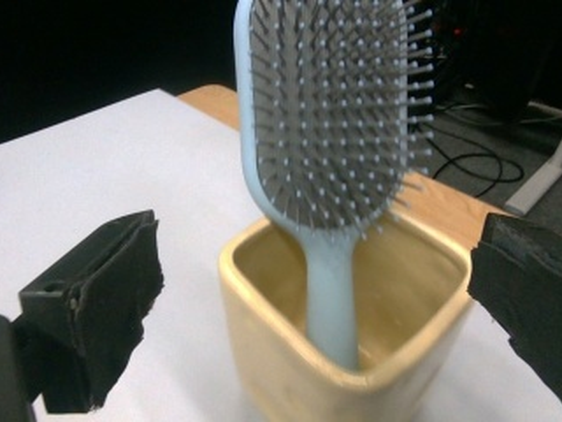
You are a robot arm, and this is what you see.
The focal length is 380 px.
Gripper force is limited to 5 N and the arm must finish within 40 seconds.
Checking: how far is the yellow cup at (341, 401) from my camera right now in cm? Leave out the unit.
11.9
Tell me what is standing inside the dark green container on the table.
The container is pale yellow, not dark green, and a hairbrush is standing in it.
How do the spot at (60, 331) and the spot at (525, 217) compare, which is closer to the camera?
spot at (60, 331)
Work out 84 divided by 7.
12
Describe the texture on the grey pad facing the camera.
The grey pad is covered in rows of thin bristles with small rounded tips.
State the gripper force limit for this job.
The gripper force is limited to 5 N.
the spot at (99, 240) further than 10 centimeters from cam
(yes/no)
no
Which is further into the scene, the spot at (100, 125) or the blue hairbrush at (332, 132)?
spot at (100, 125)
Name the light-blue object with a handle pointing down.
A hairbrush
